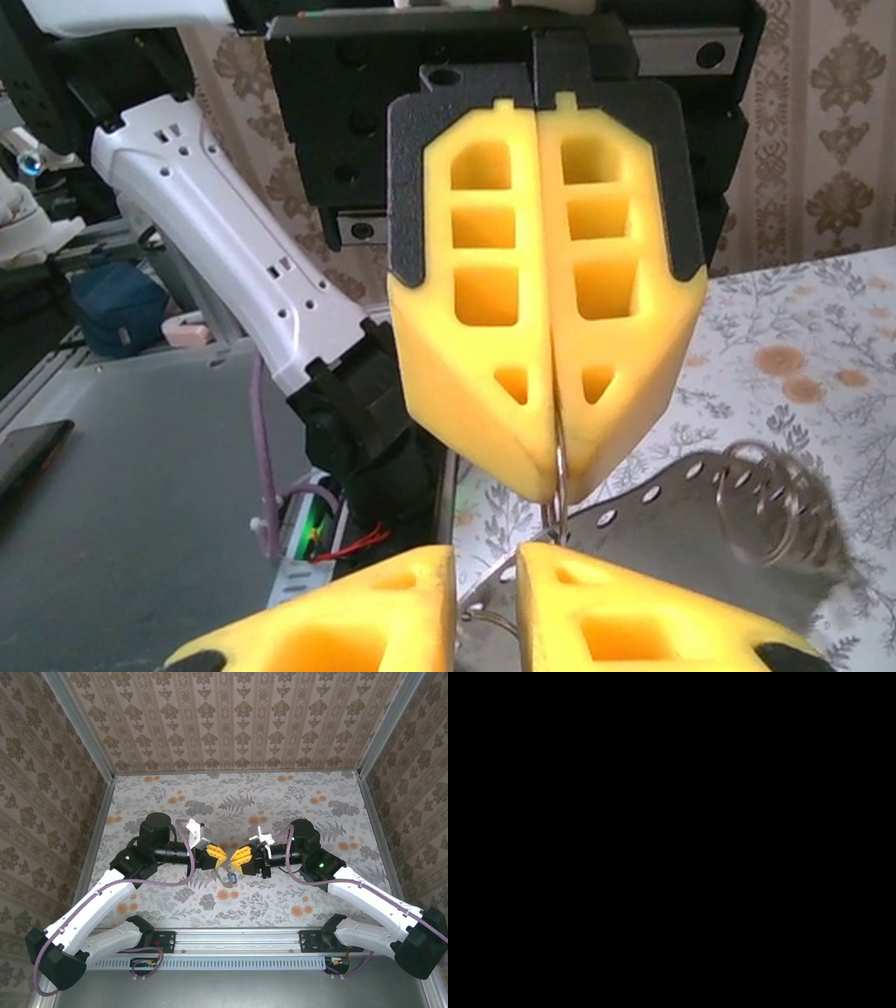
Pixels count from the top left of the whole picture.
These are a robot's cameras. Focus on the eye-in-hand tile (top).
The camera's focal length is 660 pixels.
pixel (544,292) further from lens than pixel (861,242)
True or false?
false
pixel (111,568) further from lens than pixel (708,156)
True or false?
true
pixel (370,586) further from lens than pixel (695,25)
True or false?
false
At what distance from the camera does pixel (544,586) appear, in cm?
around 7.7 cm
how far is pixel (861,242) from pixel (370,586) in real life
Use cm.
around 78.7 cm
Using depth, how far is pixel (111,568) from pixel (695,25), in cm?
around 57.6 cm
